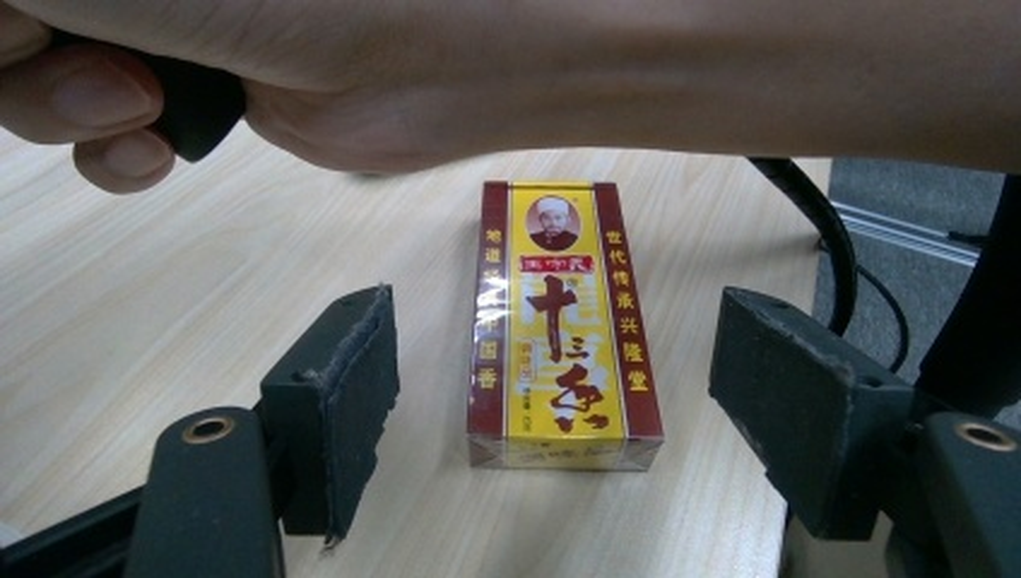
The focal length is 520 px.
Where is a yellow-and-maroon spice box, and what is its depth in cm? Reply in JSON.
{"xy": [562, 400], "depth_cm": 16.0}
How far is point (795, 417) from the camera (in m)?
0.078
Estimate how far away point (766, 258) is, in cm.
23.6
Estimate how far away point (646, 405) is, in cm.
15.9
